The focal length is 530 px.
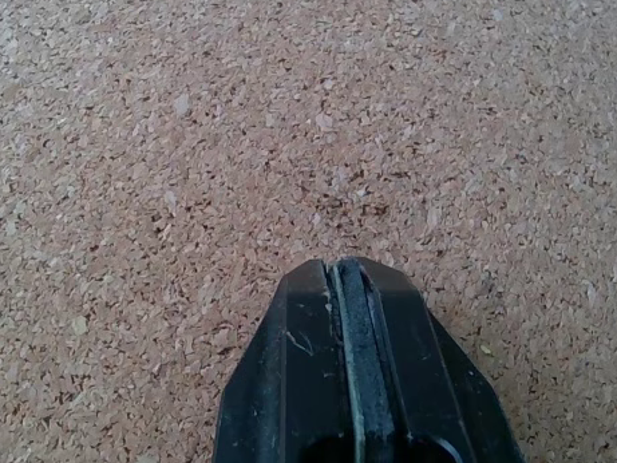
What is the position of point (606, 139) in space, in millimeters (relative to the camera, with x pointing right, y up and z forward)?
(70, 21, 125)

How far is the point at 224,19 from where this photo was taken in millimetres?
131

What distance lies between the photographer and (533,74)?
131 mm

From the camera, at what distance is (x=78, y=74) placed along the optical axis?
0.12 meters

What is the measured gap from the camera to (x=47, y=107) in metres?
0.12

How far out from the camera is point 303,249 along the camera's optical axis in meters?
0.11

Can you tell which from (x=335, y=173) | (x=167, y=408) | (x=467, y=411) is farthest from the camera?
(x=335, y=173)

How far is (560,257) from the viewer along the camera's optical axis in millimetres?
113

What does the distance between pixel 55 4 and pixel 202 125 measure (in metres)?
0.05

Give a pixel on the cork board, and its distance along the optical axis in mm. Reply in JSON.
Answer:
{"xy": [130, 115], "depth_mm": 119}

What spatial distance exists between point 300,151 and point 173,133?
29 mm

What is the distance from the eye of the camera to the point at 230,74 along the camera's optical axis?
0.12 meters

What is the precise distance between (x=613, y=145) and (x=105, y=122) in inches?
4.61

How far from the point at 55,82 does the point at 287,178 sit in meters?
0.06

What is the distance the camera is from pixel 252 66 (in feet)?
0.41

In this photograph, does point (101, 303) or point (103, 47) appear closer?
point (101, 303)

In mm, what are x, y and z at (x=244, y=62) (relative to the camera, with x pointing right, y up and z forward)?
(-16, 41, 126)
